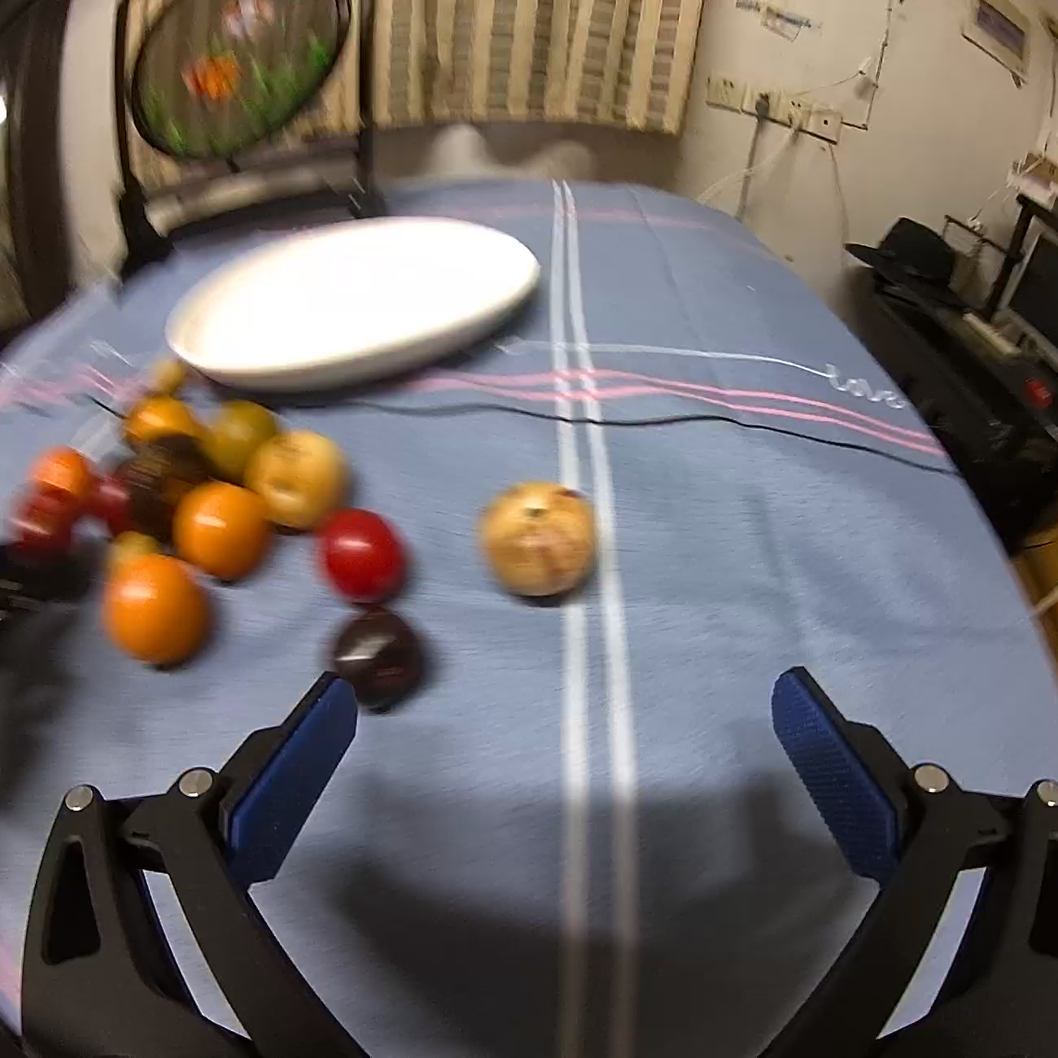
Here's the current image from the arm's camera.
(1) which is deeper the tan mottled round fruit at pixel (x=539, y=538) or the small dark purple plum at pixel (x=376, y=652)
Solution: The tan mottled round fruit
